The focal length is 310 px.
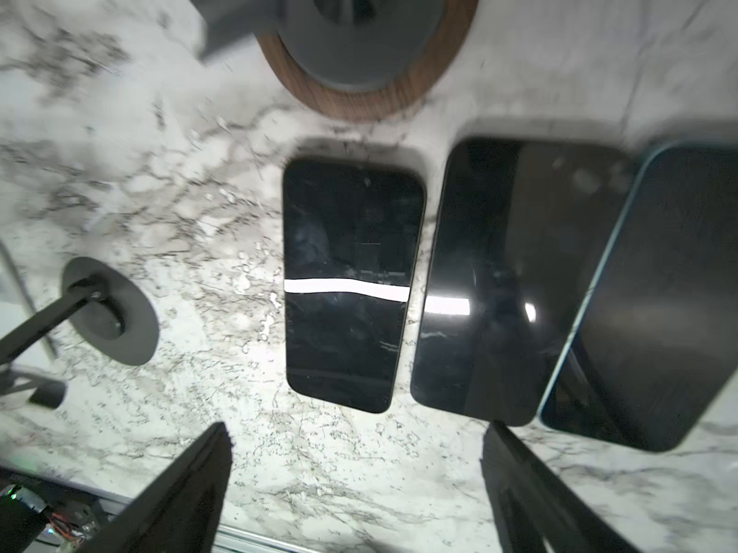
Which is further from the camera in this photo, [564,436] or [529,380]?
[564,436]

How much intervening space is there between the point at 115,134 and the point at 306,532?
1.097 feet

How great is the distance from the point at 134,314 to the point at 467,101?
249mm

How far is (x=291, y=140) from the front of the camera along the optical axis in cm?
15.0

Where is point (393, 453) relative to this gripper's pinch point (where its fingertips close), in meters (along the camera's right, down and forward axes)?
(0.022, 0.072, 0.133)

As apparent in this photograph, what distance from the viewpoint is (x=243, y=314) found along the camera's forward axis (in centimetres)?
20.1

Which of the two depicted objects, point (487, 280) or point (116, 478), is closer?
point (487, 280)

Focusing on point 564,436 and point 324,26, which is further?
point 564,436

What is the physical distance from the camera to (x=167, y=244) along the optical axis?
18.8cm

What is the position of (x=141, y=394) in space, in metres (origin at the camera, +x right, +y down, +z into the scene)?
(-0.194, 0.093, 0.256)

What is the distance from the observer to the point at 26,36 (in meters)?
0.150

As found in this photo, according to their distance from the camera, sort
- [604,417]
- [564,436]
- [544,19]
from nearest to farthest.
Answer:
[544,19]
[604,417]
[564,436]

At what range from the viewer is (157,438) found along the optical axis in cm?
27.8

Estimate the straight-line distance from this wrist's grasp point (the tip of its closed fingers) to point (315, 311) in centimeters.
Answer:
9.2

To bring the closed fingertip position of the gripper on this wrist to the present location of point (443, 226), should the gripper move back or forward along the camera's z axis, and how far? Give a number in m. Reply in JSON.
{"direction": "forward", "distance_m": 0.051}

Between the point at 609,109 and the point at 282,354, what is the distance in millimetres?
208

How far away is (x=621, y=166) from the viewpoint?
0.123m

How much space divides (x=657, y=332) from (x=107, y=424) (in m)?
0.417

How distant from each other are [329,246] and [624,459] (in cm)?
21.0

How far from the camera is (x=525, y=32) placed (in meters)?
0.119

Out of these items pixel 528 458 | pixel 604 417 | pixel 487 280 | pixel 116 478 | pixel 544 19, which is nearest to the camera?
pixel 528 458

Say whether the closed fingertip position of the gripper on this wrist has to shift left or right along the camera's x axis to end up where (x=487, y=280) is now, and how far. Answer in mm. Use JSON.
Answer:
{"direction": "right", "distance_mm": 63}

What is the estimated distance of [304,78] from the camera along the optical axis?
130 millimetres

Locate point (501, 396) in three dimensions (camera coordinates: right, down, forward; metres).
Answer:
(0.074, 0.063, 0.181)

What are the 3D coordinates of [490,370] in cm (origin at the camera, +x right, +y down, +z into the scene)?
(6.6, 4.8, 17.5)

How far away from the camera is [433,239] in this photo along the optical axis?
0.499ft

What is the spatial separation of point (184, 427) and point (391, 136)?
0.911 feet
